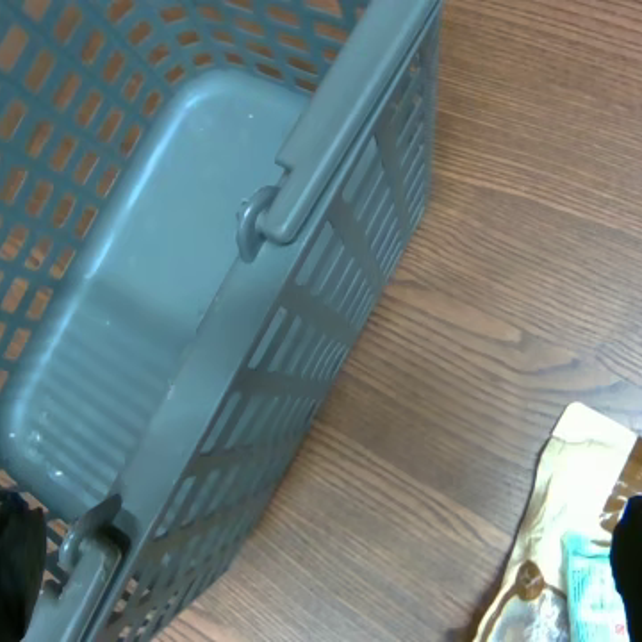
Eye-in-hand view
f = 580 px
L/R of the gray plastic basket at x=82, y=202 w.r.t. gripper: left
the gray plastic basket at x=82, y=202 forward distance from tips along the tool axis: 0.363 metres
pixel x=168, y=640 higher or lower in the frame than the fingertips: lower
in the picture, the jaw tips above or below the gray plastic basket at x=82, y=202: below
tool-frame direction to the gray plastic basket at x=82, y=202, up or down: down
